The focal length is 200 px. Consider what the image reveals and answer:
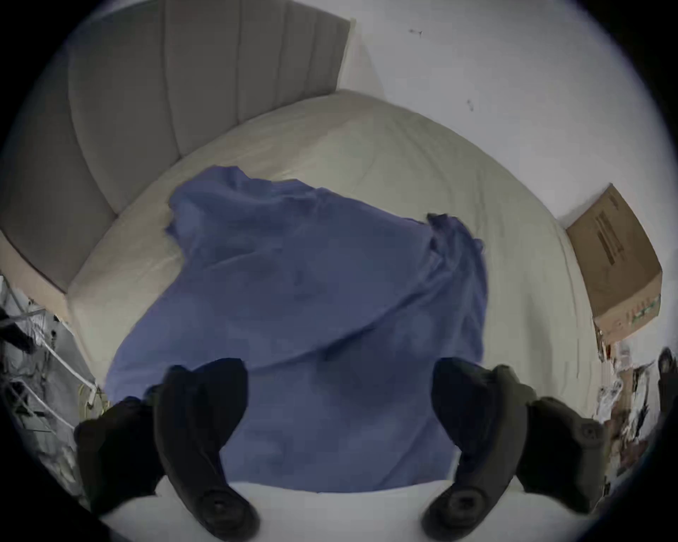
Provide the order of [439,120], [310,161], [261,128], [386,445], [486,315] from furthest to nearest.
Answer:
[439,120] → [261,128] → [310,161] → [486,315] → [386,445]

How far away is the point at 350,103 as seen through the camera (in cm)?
43.6

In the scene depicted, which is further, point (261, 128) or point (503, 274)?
point (261, 128)

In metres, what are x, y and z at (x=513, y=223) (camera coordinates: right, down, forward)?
(0.396, -0.111, 0.336)

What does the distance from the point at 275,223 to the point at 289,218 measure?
0.016 m

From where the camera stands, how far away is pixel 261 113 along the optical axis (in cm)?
33.7

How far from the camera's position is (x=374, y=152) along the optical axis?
30.7 cm

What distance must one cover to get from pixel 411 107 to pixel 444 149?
14.44 inches

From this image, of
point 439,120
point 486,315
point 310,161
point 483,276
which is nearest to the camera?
point 486,315

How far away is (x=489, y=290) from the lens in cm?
22.1

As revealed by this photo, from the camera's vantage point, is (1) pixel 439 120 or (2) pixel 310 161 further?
(1) pixel 439 120

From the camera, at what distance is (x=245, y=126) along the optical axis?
0.974ft

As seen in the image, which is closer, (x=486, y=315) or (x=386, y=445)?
(x=386, y=445)

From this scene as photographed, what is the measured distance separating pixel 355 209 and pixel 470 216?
8.54 inches

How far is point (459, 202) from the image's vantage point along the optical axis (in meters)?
0.297

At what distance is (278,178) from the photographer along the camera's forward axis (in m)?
0.230

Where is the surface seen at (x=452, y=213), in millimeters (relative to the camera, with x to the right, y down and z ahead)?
(177, -92, 275)

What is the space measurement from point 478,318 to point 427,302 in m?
0.079

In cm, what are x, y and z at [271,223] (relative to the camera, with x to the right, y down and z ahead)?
(-7.1, -5.1, 20.0)

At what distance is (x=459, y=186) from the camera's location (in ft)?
1.076

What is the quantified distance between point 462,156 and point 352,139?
34.1 centimetres

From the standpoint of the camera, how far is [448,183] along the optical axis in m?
0.320

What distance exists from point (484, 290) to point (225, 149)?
0.438 meters
